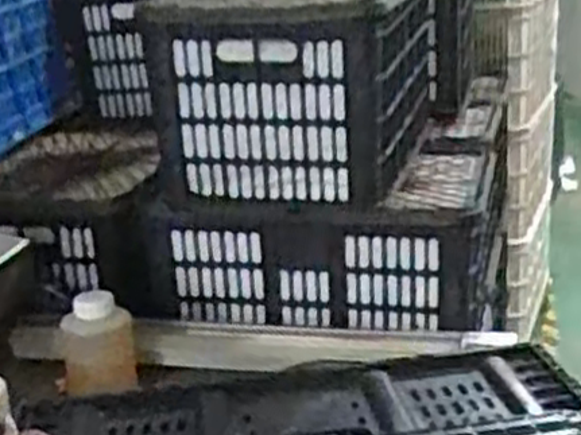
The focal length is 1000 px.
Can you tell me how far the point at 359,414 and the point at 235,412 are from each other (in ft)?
0.453

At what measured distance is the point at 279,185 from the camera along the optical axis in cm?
143.5

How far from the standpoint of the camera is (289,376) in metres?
1.224

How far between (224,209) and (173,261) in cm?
12.6

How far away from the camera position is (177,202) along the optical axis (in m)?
1.508

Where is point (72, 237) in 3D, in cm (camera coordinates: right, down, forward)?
(-34.5, 3.2, 158.8)

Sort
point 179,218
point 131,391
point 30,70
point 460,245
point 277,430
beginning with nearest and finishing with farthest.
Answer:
point 277,430 → point 131,391 → point 460,245 → point 179,218 → point 30,70

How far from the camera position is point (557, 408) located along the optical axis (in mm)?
1017

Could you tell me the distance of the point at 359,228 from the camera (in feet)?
4.676

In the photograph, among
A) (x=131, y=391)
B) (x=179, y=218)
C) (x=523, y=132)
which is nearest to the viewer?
(x=131, y=391)

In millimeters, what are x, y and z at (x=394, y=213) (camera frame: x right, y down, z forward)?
(146, -6, 1398)

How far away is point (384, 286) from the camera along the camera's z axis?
4.728 feet

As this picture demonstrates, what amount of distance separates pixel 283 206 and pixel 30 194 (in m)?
0.471

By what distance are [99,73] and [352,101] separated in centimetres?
106.3

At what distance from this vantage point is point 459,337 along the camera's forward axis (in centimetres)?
130.7

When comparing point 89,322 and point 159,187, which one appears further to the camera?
point 159,187

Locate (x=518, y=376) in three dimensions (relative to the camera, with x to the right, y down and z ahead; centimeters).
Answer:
(25.9, 18.1, 112.1)

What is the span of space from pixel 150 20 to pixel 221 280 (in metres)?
0.402

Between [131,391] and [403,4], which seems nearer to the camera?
[131,391]

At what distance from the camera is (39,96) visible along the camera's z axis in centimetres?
200.8

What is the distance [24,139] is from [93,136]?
0.189 meters

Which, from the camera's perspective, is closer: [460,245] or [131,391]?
[131,391]

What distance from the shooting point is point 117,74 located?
224.2cm
